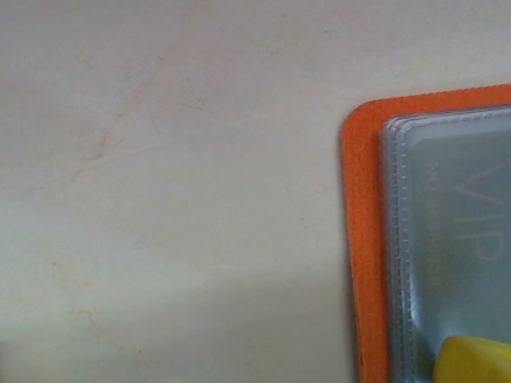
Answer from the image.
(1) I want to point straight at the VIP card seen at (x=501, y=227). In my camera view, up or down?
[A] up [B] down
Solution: A
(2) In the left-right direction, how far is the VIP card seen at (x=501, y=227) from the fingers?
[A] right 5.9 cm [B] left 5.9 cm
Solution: A
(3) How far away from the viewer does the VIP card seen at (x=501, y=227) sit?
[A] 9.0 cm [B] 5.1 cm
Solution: A
